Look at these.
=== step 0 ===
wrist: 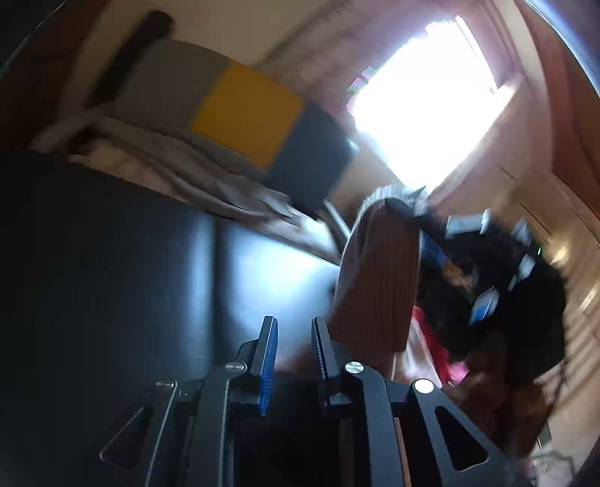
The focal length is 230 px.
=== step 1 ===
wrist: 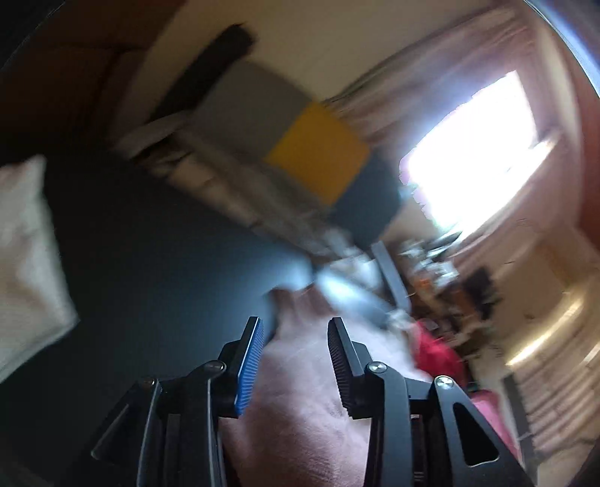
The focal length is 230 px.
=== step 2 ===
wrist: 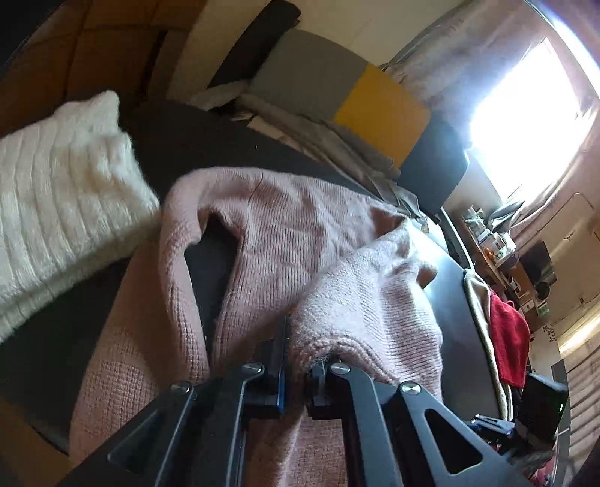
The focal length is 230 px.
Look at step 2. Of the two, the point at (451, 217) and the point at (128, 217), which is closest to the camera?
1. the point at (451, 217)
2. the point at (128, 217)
2
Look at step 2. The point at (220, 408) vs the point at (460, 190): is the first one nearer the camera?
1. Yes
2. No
1
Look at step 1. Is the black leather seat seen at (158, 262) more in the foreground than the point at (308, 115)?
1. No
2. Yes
2
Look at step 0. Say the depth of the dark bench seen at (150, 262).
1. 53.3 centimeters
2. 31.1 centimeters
2
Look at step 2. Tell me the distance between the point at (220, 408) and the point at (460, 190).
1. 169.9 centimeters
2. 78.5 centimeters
1
